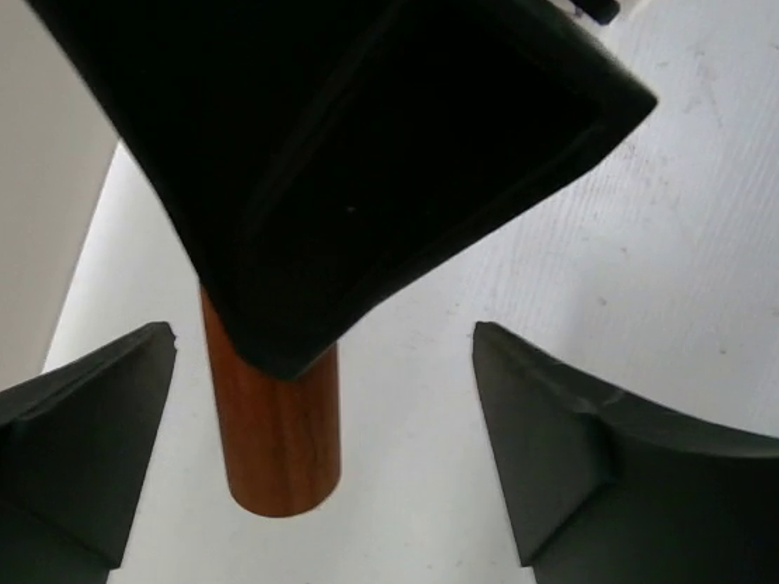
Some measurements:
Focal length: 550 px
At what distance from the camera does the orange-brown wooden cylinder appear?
approximately 12.3 centimeters
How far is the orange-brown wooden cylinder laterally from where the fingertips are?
left: 0.8 centimeters
